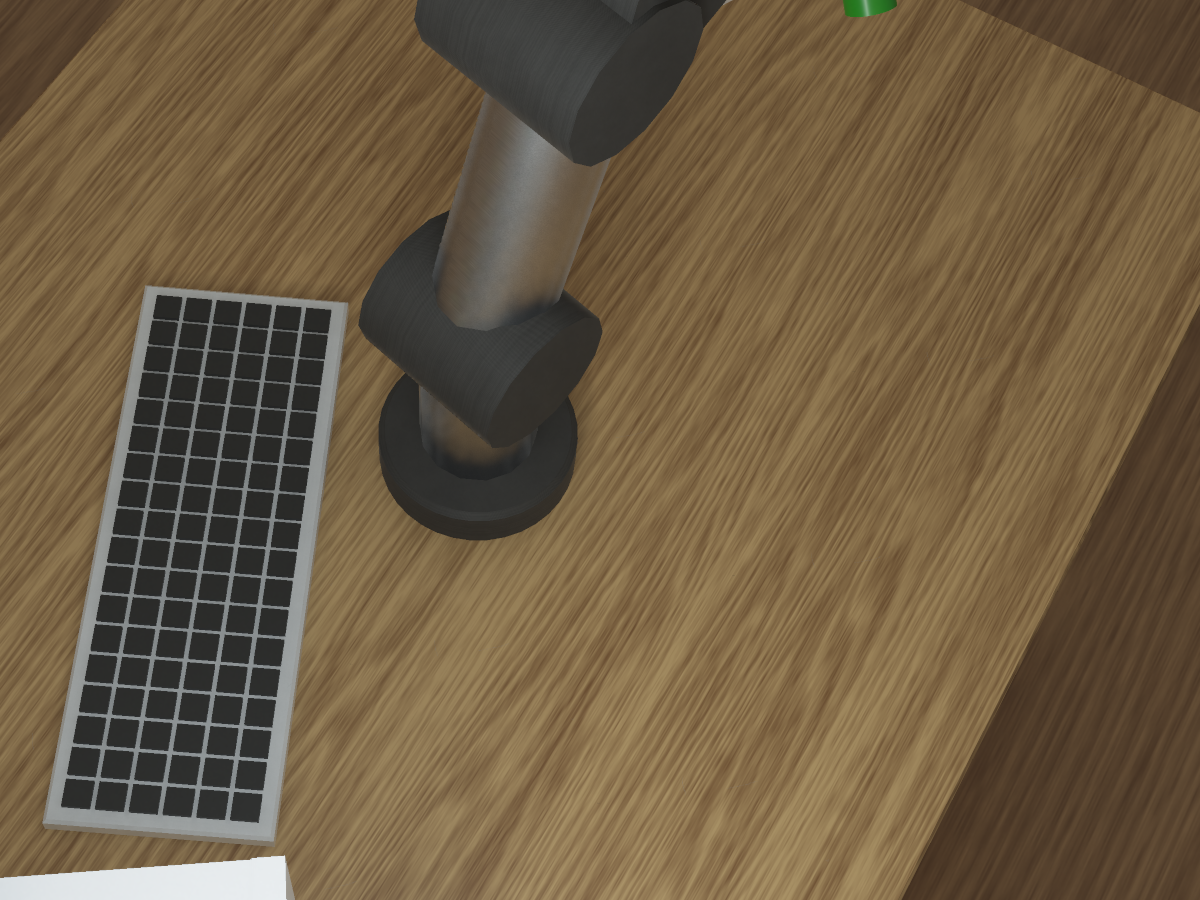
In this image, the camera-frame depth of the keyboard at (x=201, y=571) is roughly 1.28 m.
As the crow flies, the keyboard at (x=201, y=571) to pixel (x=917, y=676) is 0.43 m.
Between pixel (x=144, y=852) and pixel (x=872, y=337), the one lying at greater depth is pixel (x=872, y=337).
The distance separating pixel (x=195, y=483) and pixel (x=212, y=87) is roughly 0.31 m.
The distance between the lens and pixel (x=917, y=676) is 1.29 m.
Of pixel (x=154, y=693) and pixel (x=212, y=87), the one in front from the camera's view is pixel (x=154, y=693).
